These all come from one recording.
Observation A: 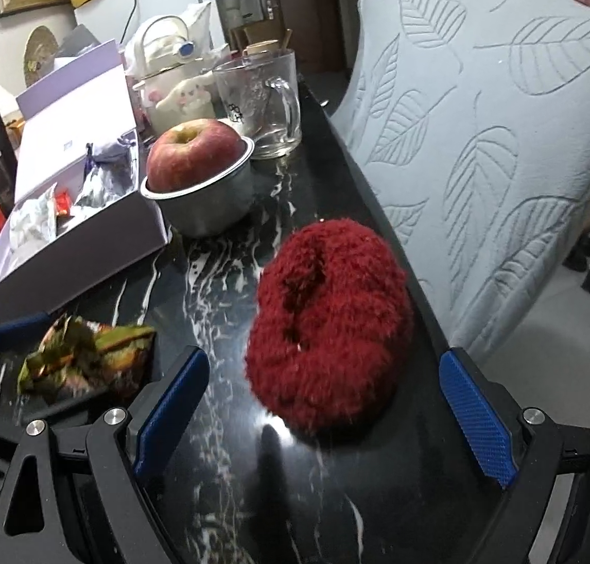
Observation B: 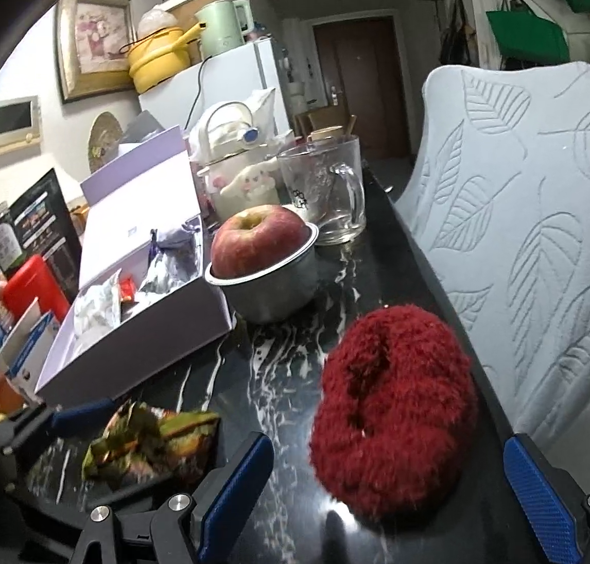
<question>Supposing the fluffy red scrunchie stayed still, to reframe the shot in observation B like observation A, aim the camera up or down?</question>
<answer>down</answer>
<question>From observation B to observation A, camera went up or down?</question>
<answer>down</answer>
